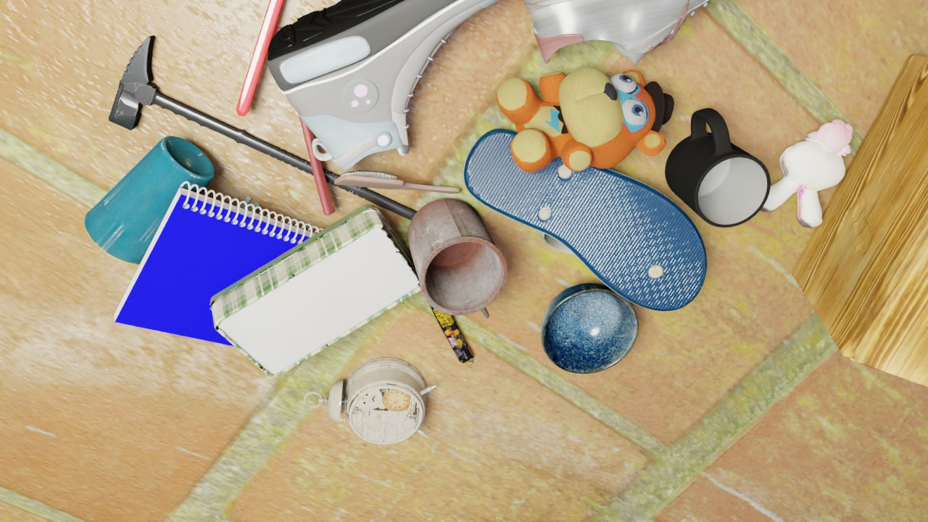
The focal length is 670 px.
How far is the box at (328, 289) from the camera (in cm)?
71.5
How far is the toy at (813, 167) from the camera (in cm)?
74.2
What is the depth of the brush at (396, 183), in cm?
70.1
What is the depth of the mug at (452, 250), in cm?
71.5
